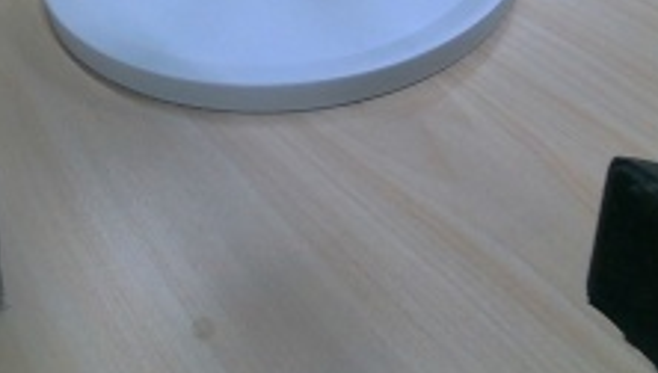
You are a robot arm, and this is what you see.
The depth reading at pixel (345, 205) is 20cm.
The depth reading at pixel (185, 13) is 24cm.
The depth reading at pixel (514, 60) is 24cm.
